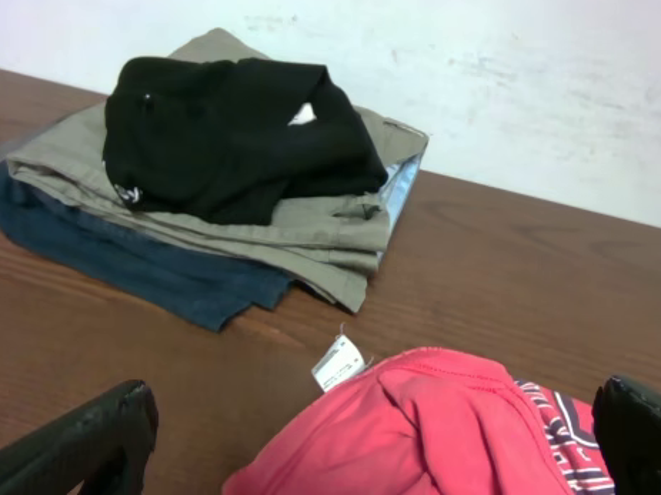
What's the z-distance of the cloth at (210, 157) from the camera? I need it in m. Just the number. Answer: 0.329
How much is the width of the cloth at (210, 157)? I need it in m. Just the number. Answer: 0.198
